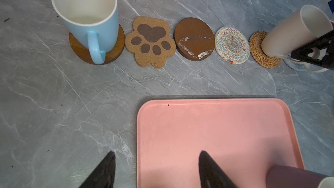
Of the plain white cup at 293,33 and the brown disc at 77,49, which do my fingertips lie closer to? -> brown disc
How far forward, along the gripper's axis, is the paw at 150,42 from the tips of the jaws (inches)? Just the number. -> 10.1
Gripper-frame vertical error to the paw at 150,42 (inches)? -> up: 1.2
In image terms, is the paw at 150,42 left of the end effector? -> Yep.
